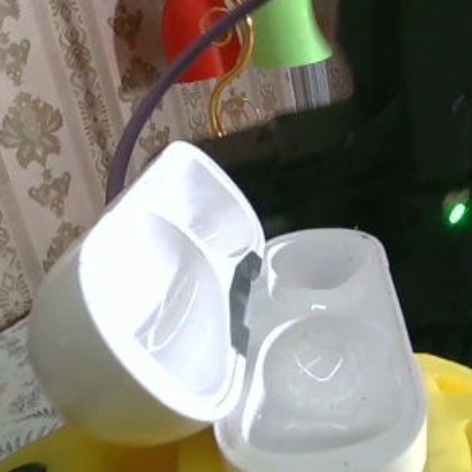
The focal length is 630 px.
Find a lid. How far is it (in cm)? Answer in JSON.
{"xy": [147, 295], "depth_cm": 6.3}
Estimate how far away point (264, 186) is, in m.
0.189
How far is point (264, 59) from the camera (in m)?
0.623
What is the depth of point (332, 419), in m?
0.062
